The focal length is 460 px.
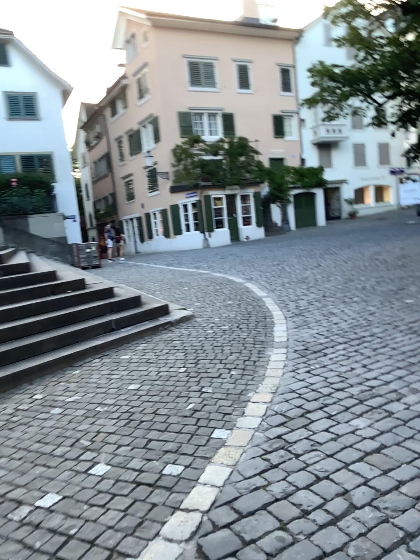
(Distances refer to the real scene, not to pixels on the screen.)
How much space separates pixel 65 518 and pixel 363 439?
161 cm

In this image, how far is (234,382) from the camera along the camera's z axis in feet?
12.4

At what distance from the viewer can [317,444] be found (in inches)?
104

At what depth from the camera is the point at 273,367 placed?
406cm

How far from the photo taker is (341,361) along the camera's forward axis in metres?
3.98

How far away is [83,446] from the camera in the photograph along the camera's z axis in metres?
2.90

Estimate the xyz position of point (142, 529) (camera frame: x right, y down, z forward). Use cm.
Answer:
(-30, 114, 207)

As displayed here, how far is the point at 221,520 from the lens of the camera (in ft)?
6.84

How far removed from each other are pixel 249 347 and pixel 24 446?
2.36 metres

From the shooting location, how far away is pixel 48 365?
4590 millimetres

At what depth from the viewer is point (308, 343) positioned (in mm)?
4625

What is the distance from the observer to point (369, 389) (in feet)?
10.8

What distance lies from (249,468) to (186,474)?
1.13 ft

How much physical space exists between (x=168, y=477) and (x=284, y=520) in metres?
0.71

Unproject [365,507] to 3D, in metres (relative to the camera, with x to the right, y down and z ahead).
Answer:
(0.69, 1.03, 2.04)

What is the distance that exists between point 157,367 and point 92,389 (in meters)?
0.67

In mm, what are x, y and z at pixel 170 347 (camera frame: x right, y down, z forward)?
(-405, 780, 4898)
